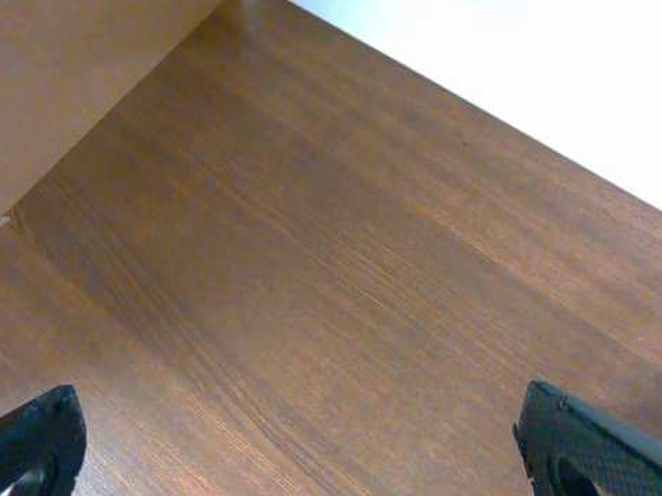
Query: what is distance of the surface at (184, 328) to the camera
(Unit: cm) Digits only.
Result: 44.0
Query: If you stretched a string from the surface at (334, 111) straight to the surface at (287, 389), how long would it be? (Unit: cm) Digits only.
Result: 31.1
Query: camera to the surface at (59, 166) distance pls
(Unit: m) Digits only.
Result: 0.502
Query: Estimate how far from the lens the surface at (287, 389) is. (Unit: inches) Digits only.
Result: 16.6
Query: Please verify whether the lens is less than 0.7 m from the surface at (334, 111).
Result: Yes.
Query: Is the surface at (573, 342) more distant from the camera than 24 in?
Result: No.
